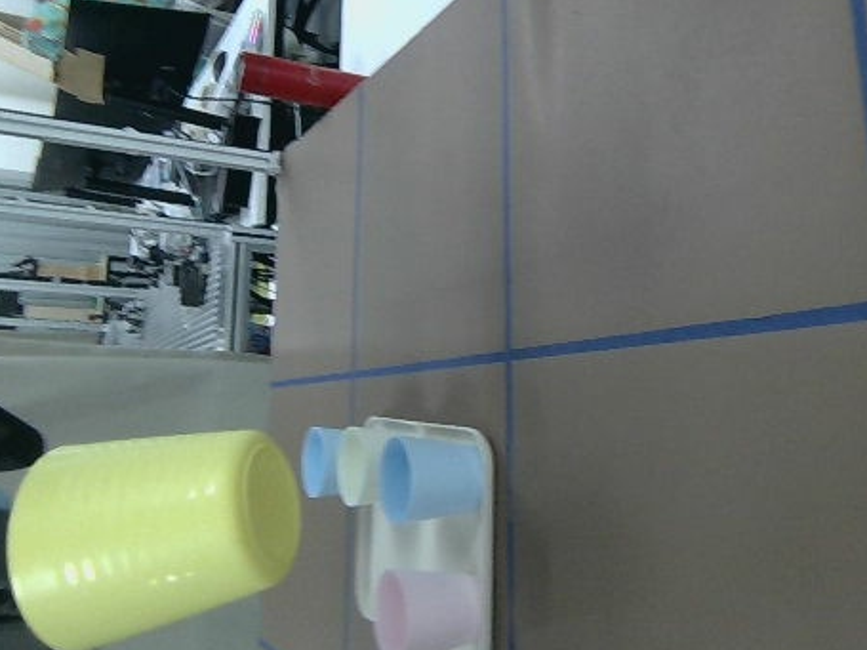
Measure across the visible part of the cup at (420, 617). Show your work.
Physical size ≈ 9.5 cm
Edge pixels: (376, 617), (481, 617)
Size in pixels = 481 − 376 = 105 px
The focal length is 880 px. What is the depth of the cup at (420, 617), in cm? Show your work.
Depth = focal length × physical size ÷ size in pixels = 880 × 9.5 ÷ 105 = 79.6 cm
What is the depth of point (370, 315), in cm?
110.7
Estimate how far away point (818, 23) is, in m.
0.518
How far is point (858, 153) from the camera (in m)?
0.484
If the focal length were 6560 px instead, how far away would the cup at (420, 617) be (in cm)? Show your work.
Depth = focal length × physical size ÷ size in pixels = 6560 × 9.5 ÷ 105 = 593.5 cm
